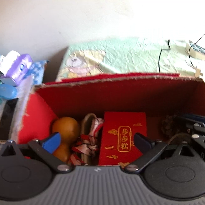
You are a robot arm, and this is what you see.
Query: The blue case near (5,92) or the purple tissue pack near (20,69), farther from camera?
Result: The purple tissue pack.
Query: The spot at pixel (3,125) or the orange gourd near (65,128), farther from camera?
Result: The spot at pixel (3,125).
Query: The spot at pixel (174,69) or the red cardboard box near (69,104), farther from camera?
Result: The spot at pixel (174,69).
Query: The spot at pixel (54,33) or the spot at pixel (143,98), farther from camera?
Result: The spot at pixel (54,33).
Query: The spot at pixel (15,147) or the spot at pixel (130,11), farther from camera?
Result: The spot at pixel (130,11).
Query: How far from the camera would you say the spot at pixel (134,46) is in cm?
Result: 44.4 cm.
